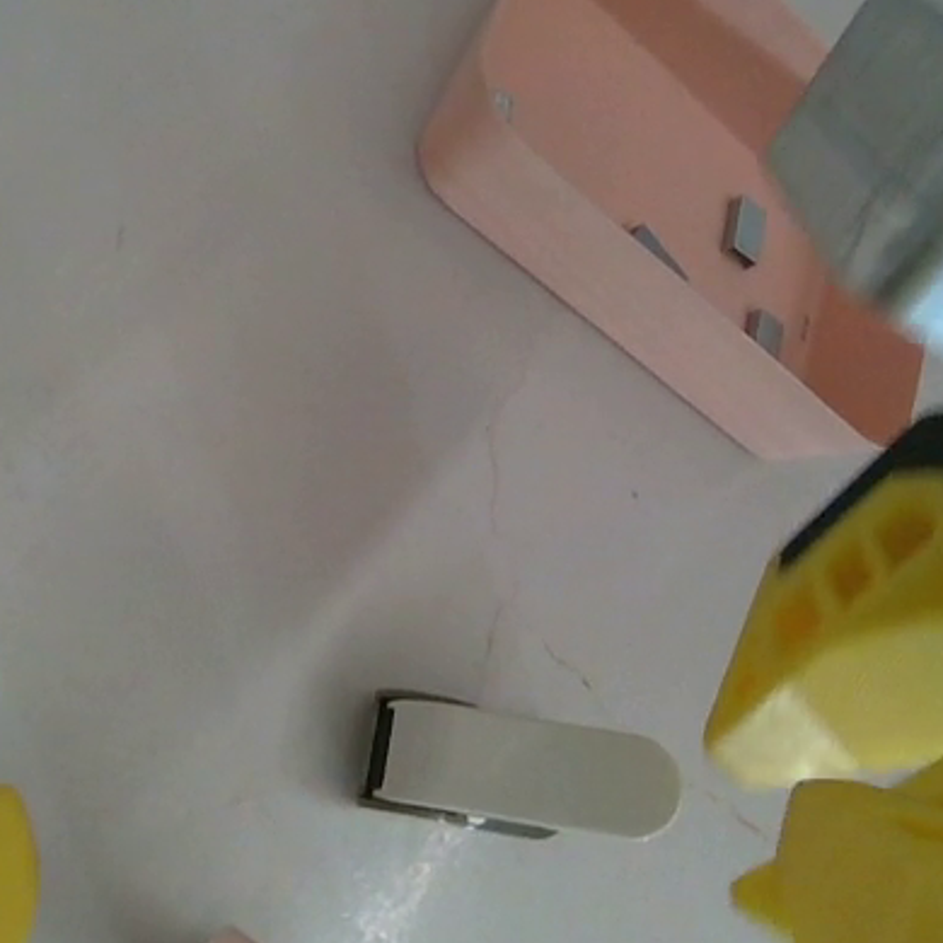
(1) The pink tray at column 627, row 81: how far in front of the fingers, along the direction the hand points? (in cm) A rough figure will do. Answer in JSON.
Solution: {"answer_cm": 29}
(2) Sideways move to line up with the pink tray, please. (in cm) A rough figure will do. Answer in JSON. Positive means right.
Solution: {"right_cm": 8}
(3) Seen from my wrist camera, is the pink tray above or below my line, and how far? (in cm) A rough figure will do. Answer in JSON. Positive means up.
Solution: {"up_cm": 5}
